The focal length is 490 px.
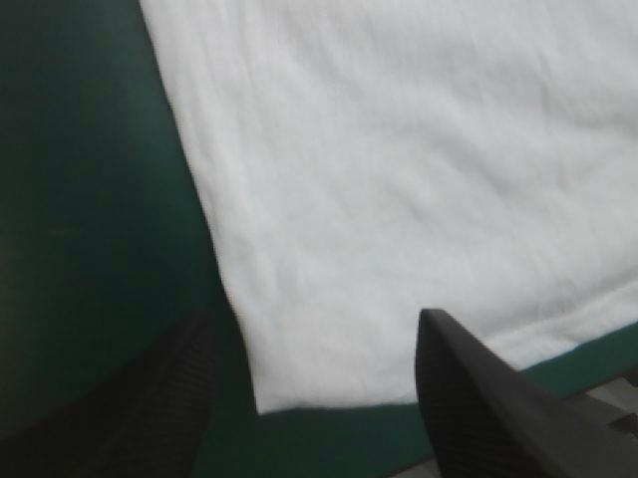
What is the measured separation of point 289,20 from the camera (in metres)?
0.175

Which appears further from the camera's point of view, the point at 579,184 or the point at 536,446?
the point at 579,184

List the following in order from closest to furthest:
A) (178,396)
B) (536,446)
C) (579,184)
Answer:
(536,446), (178,396), (579,184)

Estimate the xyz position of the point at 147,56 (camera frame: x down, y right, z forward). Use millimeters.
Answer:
(-52, -55, 164)

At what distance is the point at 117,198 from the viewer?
0.166 meters

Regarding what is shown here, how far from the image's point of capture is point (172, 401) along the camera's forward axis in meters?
0.089

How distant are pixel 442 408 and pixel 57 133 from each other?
0.456ft

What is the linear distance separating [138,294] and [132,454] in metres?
0.106

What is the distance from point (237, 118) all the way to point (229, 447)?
0.122 meters

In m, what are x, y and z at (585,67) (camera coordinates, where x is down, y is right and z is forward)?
(-0.062, 0.113, 0.209)

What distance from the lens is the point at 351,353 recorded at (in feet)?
0.627

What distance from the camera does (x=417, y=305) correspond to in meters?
0.199

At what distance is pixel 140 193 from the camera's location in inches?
6.59

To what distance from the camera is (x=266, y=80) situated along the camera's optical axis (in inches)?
6.88

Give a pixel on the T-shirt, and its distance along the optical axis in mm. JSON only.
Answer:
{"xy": [399, 179], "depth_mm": 192}

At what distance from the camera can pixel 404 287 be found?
0.197 m

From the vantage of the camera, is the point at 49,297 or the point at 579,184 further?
the point at 579,184

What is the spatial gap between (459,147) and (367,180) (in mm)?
41
